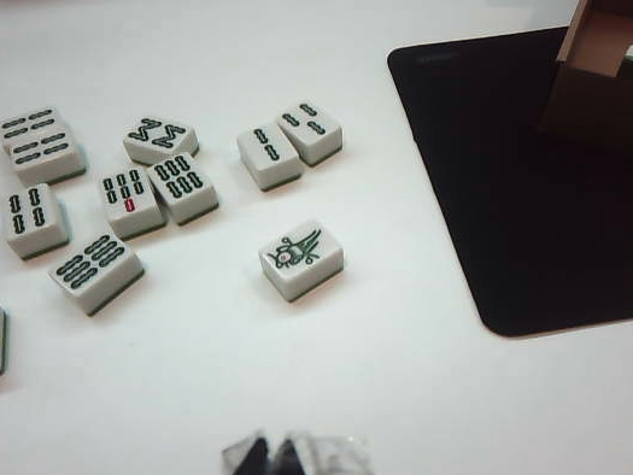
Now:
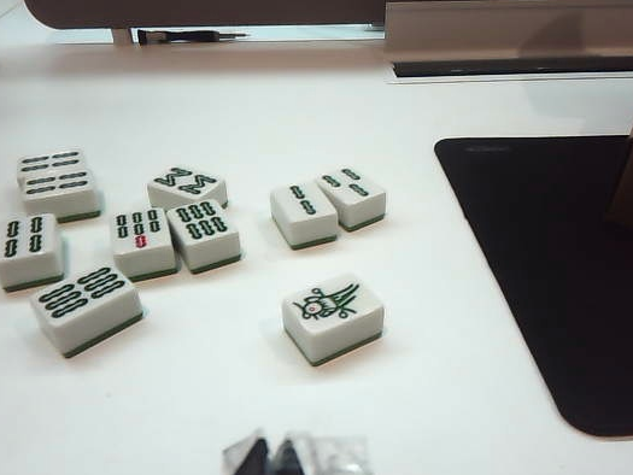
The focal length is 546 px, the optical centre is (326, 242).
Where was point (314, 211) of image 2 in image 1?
[277, 156]
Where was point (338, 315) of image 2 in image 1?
[305, 261]
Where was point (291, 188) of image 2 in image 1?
[255, 132]
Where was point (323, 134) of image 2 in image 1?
[280, 53]
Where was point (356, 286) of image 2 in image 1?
[318, 232]
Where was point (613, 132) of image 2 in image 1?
[555, 23]
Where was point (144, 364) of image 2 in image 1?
[153, 314]
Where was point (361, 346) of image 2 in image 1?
[326, 281]
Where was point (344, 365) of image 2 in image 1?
[314, 298]
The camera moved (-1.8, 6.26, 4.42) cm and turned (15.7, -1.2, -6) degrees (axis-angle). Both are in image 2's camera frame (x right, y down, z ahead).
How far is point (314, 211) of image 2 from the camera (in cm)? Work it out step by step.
In image 1: (277, 156)
Lens distortion: small
Without the rotation = (277, 156) rotated by (-15.7, 1.2, 6) degrees = (290, 302)
Disparity in y = 302 - 211 = 91 px
Pixels from centre = 302 - 242 = 60 px
Depth = (focal length * move down - pixels from centre * move ahead) / disparity = (546 * 6.26 - 60 * 4.42) / 91 = (3417.96 - 265.2) / 91 = 3152.76 / 91 = 34.6 cm
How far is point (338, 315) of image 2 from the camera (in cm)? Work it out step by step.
In image 1: (305, 261)
Lens distortion: small
Without the rotation = (305, 261) rotated by (-15.7, 1.2, 6) degrees = (306, 414)
Disparity in y = 414 - 315 = 99 px
Pixels from centre = 414 - 242 = 172 px
Depth = (focal length * move down - pixels from centre * move ahead) / disparity = (546 * 6.26 - 172 * 4.42) / 99 = (3417.96 - 760.24) / 99 = 2657.72 / 99 = 26.8 cm
